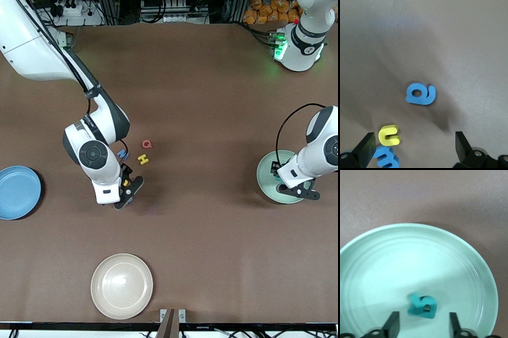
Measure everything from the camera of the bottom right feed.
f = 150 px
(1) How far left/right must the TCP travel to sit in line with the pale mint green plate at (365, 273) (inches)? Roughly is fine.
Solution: left 3 in
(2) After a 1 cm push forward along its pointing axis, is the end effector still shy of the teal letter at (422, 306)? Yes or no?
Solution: yes
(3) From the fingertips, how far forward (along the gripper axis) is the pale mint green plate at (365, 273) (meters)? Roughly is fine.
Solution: around 0.02 m
